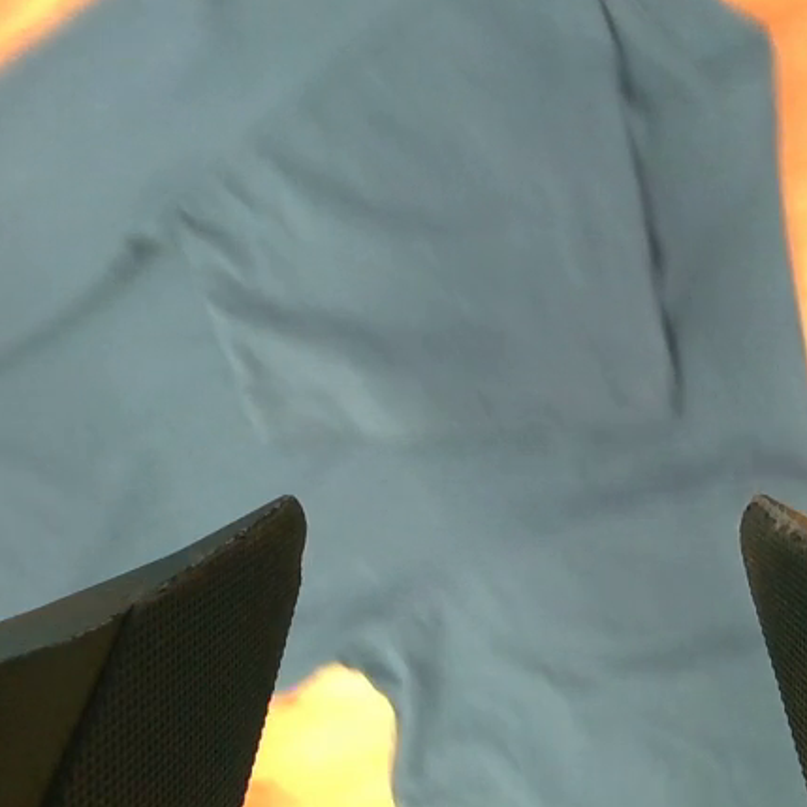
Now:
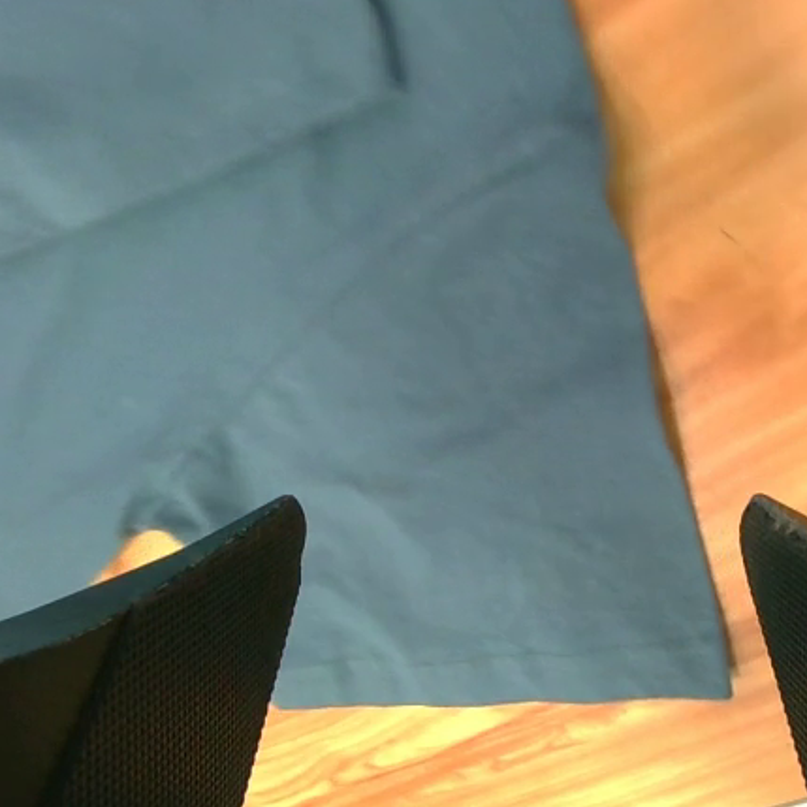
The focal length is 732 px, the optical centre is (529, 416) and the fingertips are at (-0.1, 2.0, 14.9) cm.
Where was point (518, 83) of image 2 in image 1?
[760, 429]
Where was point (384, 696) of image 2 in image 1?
out of view
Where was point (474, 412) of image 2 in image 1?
[664, 646]
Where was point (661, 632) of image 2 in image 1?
out of view
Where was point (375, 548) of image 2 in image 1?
[546, 727]
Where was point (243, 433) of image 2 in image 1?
[457, 613]
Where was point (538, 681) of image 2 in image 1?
out of view
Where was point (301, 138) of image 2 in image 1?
[585, 427]
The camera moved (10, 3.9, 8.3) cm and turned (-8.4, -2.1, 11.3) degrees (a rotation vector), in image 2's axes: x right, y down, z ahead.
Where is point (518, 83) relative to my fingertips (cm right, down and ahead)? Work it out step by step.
In image 1: (760, 429)
Lens distortion: small
With the camera's turn undone = (760, 429) rotated by (8.4, 2.1, -11.3) degrees = (780, 272)
Disparity in x = 780 - 518 = 262 px
Pixels from centre = 780 - 529 = 251 px
Depth = (focal length × move right - pixels from centre × move ahead) / disparity = (732 × 10 - 251 × 8.3) / 262 = (7320 - 2083.3) / 262 = 5236.7 / 262 = 20.0 cm
Right of the camera = (x - centre x) × depth / focal length = (518 - 529) × 20.0 / 732 = -0.3 cm
Down from the camera = (y - centre y) × depth / focal length = (83 - 416) × 20.0 / 732 = -9.1 cm
From the fingertips = (right, down, depth) - fingertips = (-0.3, -9.1, 20.0) - (-0.1, 2.0, 14.9) = (-0.2, -11.1, 5.1) cm
Between the fingers? no
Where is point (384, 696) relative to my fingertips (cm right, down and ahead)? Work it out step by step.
In image 1: out of view, so can't triangulate
Estimated depth ≈ 29.0 cm
Right of the camera = (x - centre x) × depth / focal length = (384 - 529) × 29.0 / 732 = -5.7 cm
Down from the camera = (y - centre y) × depth / focal length = (696 - 416) × 29.0 / 732 = 11.1 cm
From the fingertips = (right, down, depth) - fingertips = (-5.7, 11.1, 29.0) - (-0.1, 2.0, 14.9) = (-5.6, 9.1, 14.1) cm
Between the fingers? no
